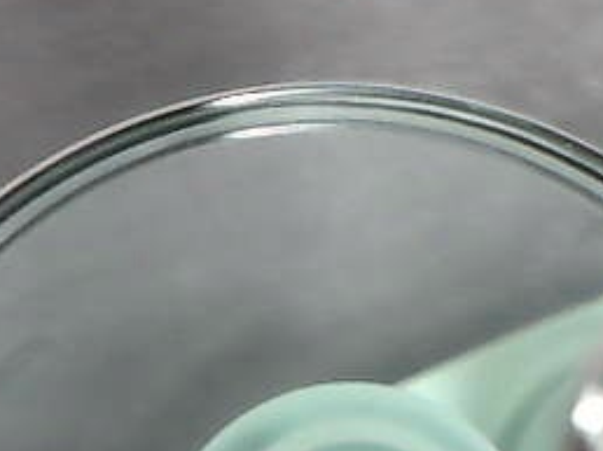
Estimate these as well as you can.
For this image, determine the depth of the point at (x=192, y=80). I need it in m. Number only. 0.446
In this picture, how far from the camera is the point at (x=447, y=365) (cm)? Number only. 39.0
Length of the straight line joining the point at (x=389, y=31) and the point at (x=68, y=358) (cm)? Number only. 19.3
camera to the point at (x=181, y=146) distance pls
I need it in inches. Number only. 7.1
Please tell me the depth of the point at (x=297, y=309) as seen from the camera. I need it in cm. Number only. 40.3
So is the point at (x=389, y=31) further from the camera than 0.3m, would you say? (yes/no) Yes
